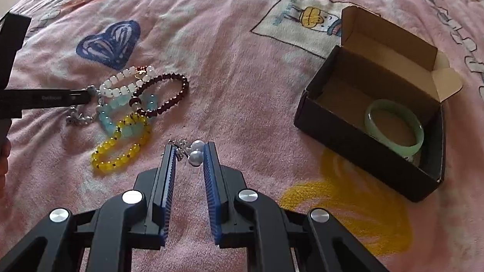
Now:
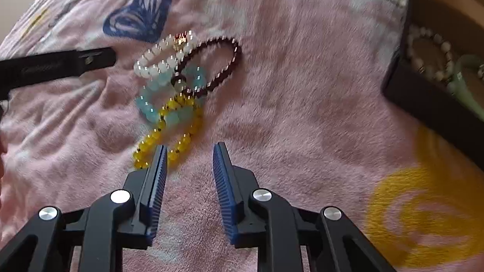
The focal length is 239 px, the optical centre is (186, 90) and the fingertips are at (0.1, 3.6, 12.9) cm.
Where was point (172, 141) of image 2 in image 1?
[124, 148]
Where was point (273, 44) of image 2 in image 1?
[214, 83]
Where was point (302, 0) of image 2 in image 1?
[243, 51]
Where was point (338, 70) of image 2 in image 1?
[261, 106]
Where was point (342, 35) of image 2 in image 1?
[269, 81]
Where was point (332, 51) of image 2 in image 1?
[259, 92]
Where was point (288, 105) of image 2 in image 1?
[219, 129]
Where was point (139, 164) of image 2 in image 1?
[96, 162]
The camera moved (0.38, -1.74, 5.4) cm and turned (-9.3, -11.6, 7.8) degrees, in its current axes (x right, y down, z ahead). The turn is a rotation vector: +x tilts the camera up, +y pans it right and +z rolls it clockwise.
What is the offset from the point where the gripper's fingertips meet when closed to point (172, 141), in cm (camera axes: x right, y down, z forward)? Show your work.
Match in image 1: (124, 148)
Lens distortion: too large to triangulate
Estimated depth ≈ 19.5 cm
Right of the camera = (x - centre x) * depth / focal length = (172 - 186) * 19.5 / 239 = -1.1 cm
Down from the camera = (y - centre y) * depth / focal length = (141 - 90) * 19.5 / 239 = 4.2 cm
Offset = (right, down, depth) - fingertips = (-1.1, 4.2, 19.5) - (0.1, 3.6, 12.9) = (-1.2, 0.6, 6.6) cm
Is that point where the fingertips would close? no
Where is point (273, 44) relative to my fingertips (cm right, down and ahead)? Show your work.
Match in image 1: (214, 83)
Lens distortion: too large to triangulate
Estimated depth ≈ 19.3 cm
Right of the camera ≈ 7.6 cm
Down from the camera ≈ -4.0 cm
Offset = (right, down, depth) - fingertips = (7.6, -4.0, 19.3) - (0.1, 3.6, 12.9) = (7.5, -7.6, 6.4) cm
Is that point where the fingertips would close? no
